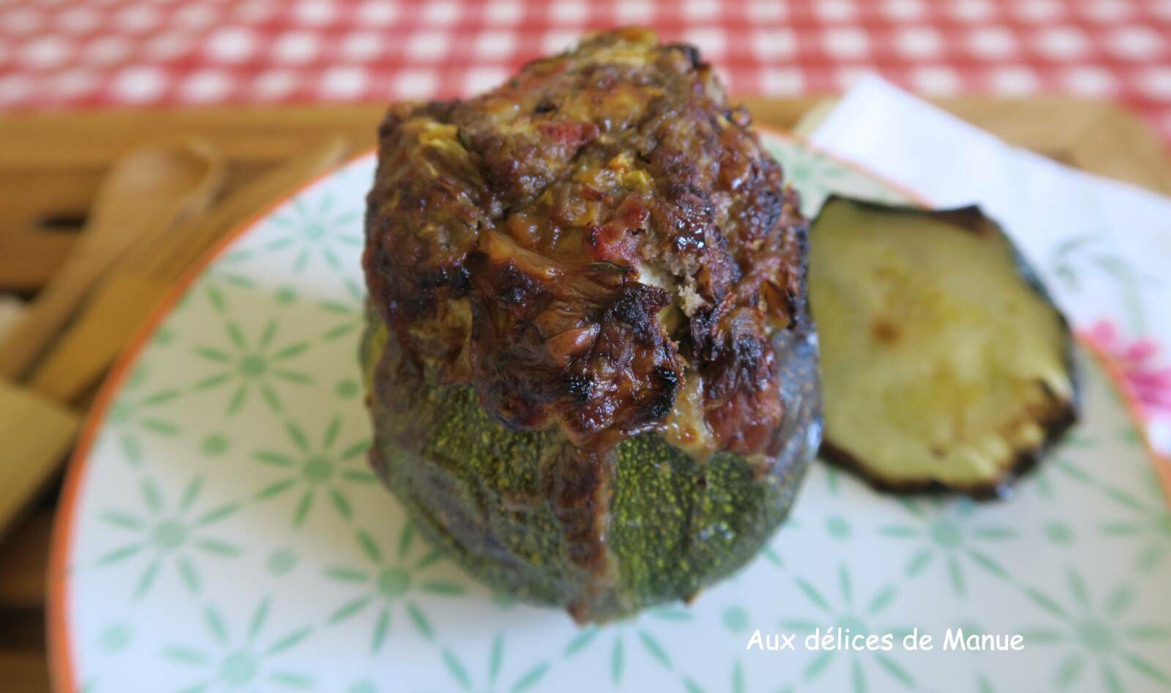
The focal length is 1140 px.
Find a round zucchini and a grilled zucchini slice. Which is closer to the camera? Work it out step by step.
Round zucchini: pixel (640, 499), depth: about 20.7 cm
Grilled zucchini slice: pixel (936, 349), depth: about 25.9 cm
Comparison: 20.7 < 25.9
Closer to the camera: round zucchini
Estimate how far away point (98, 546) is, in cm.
23.3
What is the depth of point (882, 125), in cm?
33.3
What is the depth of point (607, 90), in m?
0.207
